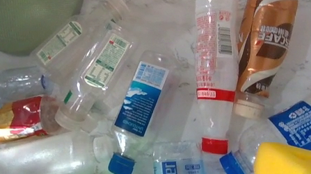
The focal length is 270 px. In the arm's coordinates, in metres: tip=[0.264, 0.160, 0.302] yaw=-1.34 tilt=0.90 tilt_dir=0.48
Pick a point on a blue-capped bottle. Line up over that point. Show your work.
Blue-capped bottle: at (136, 103)
Where the gripper would land: (185, 168)
Gap right in the image ≈ -0.053 m
Gap up in the image ≈ 0.075 m
Image right, in the arm's axes = (cos(yaw), sin(yaw)) = (cos(-1.34), sin(-1.34)) = (0.229, -0.973)
Image up, in the arm's axes = (-sin(yaw), cos(yaw)) = (0.973, 0.229)
Move = gap right × image right + gap up × image up = -0.053 × (0.229, -0.973) + 0.075 × (0.973, 0.229) = (0.061, 0.069) m
New position = tip + move = (0.264, 0.160) + (0.061, 0.069) = (0.325, 0.229) m
Distance to move = √(0.061² + 0.069²) = 0.092 m
Already lined up (within 0.02 m)? 0.092 ≥ 0.02, so no
